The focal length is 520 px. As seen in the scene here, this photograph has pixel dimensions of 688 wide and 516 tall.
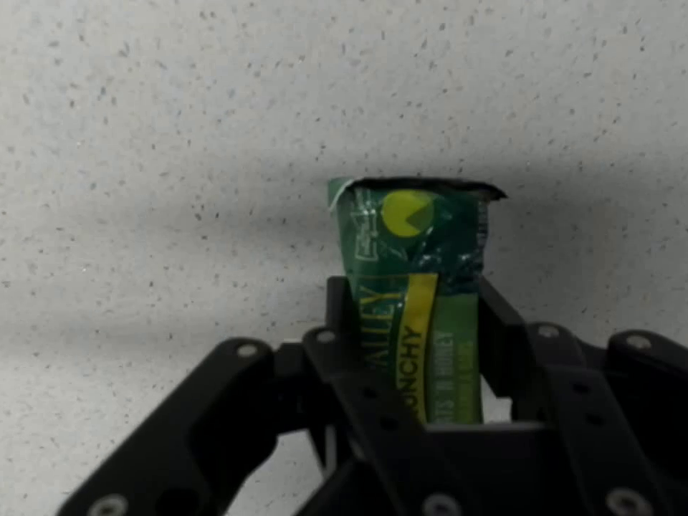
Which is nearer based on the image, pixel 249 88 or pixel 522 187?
pixel 249 88

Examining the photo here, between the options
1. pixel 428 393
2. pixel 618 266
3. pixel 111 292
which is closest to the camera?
pixel 428 393

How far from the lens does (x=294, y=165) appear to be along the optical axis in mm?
229

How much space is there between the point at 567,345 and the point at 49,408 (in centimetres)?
24.9

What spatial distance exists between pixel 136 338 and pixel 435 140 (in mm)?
169

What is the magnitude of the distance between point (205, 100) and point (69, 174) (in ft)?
0.220

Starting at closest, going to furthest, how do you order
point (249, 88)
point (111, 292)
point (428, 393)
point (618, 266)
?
point (428, 393)
point (249, 88)
point (111, 292)
point (618, 266)

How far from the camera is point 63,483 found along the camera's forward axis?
276mm

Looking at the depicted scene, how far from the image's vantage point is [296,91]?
21.7cm

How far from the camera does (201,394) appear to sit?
10.2 cm

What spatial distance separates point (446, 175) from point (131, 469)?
7.51 inches

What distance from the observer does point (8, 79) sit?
200mm

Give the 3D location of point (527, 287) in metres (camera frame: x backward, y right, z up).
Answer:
(-0.268, 0.091, -0.014)

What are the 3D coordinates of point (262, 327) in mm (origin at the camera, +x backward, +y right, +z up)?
(-257, -40, -34)

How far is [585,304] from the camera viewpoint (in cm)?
27.6

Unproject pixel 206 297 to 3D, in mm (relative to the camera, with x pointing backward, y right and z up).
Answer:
(-247, -66, -19)

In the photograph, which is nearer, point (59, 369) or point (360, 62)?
point (360, 62)

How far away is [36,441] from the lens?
0.264 m

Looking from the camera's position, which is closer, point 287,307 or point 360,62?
point 360,62

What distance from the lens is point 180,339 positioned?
0.830 ft

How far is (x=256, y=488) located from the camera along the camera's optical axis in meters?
0.296

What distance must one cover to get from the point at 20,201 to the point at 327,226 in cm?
13.5

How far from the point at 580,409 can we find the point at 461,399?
60 millimetres
